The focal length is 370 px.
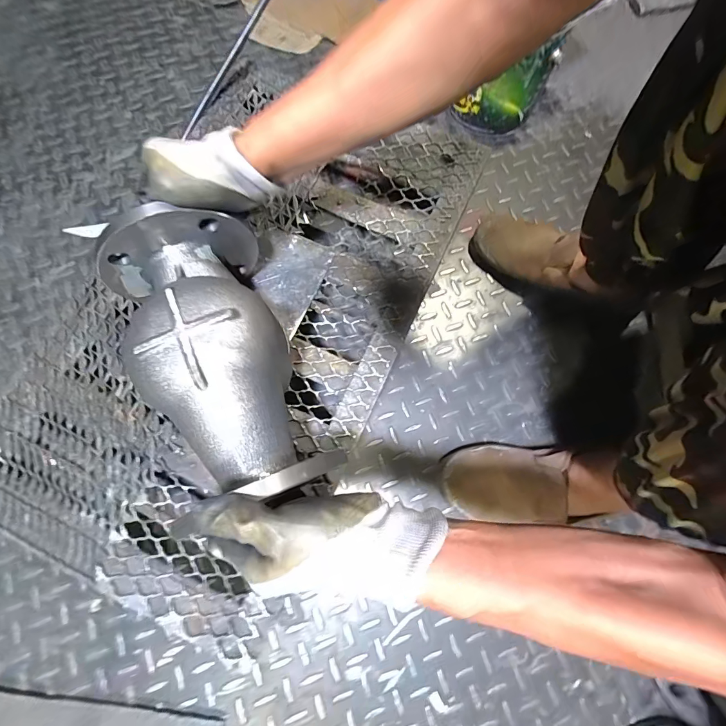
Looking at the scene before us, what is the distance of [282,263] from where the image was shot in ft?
1.58

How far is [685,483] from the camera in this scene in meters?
0.21

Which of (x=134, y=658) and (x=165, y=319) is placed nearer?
(x=165, y=319)

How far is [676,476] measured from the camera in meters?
0.21

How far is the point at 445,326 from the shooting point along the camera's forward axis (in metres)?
0.56

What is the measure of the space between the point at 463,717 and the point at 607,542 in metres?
0.36

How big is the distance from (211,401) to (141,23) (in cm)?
89.8

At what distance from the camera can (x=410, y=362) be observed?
0.55m

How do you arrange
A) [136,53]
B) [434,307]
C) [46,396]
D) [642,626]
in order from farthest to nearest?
[136,53] > [434,307] > [46,396] > [642,626]

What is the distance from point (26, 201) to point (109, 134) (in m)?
0.18

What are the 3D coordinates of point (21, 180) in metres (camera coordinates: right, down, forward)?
(-0.591, -0.316, 0.634)

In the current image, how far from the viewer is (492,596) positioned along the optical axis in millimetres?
222

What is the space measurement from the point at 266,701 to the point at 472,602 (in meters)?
0.39

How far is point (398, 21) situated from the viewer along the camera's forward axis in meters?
0.25

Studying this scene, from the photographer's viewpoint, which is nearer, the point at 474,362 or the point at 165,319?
the point at 165,319

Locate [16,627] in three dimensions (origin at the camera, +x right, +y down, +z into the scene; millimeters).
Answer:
(-436, 333, 461)

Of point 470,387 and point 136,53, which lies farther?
point 136,53

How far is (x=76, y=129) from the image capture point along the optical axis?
2.174ft

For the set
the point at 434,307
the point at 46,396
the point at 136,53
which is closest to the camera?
the point at 46,396

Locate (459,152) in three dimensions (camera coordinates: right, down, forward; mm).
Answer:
(137, -298, 519)

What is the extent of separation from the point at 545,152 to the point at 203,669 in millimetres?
940

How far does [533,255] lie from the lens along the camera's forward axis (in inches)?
20.93

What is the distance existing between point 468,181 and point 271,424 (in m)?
0.43
